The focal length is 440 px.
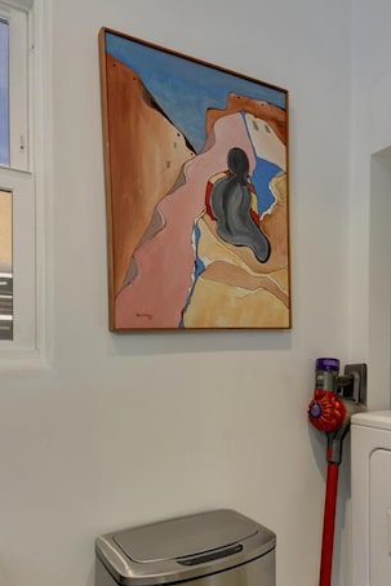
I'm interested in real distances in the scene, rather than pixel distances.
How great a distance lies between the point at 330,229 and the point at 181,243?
0.72 meters

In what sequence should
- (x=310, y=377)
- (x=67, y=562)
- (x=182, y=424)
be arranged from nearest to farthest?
(x=67, y=562) < (x=182, y=424) < (x=310, y=377)

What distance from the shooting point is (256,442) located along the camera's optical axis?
1513 mm

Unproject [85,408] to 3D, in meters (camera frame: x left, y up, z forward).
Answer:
(0.32, -0.35, 1.23)

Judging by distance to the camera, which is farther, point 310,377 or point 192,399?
point 310,377

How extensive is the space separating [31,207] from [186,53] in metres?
0.72

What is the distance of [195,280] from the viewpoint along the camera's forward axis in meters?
1.44

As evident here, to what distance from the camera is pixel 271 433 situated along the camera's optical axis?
5.09ft

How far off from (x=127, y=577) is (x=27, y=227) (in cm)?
98

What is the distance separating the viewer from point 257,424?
1.53 meters

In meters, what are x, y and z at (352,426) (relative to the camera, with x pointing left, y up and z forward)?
(-0.58, -0.51, 1.55)

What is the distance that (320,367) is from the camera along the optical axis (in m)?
1.65

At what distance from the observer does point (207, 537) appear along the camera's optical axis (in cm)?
113

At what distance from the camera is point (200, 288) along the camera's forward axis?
4.74 feet

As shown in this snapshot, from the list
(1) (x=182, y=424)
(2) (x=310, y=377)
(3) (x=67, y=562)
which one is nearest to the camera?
(3) (x=67, y=562)

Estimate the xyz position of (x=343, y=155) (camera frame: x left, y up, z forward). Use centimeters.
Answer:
(-61, 53, 192)

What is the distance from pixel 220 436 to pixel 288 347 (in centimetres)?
44

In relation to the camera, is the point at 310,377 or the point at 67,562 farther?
the point at 310,377

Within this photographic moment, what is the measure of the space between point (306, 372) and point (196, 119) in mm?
965

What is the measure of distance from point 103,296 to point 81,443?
435 millimetres

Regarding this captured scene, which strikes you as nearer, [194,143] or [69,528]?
[69,528]

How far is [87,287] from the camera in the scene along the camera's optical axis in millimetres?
1292

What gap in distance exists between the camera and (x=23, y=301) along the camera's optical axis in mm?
1270
